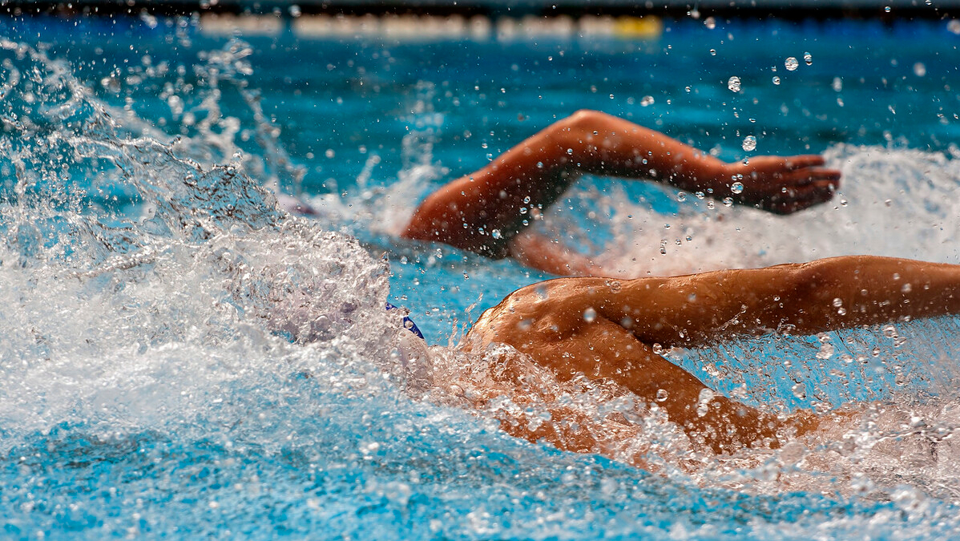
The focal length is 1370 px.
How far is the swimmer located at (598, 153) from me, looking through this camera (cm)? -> 194.0 cm
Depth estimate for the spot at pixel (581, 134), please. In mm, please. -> 1928 mm
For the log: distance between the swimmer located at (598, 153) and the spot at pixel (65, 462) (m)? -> 0.843 m
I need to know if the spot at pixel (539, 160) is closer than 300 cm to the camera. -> Yep
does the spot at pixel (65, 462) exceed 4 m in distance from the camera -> Nope
